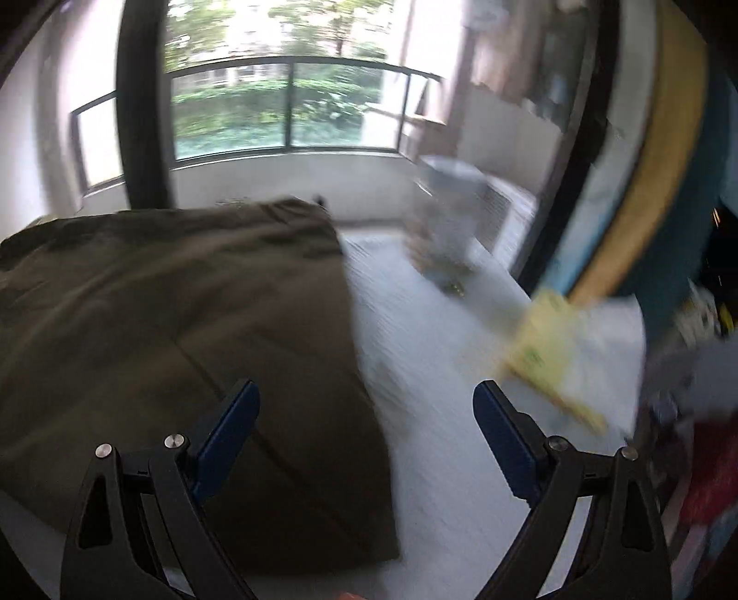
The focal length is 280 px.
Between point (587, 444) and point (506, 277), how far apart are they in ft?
0.74

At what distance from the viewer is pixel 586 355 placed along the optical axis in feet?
0.54

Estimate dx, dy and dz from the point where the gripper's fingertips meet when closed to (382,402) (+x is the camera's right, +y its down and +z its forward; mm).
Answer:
(11, 32, 65)

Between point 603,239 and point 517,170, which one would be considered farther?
point 517,170

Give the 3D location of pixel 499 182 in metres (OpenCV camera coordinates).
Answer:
(0.839, -0.772, 1.503)

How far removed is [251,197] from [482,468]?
174.1 centimetres

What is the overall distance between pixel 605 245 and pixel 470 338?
488 mm

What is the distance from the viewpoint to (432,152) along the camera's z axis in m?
1.56

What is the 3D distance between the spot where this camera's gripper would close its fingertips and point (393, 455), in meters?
0.07

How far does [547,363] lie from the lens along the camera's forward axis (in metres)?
0.17

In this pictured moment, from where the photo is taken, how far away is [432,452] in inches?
6.62

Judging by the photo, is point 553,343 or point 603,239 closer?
point 553,343

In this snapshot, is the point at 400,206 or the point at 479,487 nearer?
the point at 479,487

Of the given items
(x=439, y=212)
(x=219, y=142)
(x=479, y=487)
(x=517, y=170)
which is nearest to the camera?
(x=479, y=487)

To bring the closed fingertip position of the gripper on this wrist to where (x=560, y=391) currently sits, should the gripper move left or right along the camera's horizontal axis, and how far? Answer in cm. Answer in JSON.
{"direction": "right", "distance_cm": 13.0}

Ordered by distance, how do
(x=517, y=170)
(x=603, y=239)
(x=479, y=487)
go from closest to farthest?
(x=479, y=487)
(x=603, y=239)
(x=517, y=170)

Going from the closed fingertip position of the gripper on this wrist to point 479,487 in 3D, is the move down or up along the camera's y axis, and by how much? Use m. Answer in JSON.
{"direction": "down", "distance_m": 0.084}

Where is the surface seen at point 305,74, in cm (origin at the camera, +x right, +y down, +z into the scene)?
(-33.6, -131.1, 117.9)

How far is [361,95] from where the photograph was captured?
1.37 metres

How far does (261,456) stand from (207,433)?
5.8 centimetres

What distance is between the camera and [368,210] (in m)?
1.83

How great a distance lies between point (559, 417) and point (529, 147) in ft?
6.53

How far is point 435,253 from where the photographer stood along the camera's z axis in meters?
0.30

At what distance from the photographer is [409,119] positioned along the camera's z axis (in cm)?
151.2

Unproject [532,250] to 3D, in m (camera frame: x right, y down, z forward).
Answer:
(0.424, -0.141, 0.621)

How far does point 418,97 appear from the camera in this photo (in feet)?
4.75

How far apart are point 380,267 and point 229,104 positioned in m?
1.59
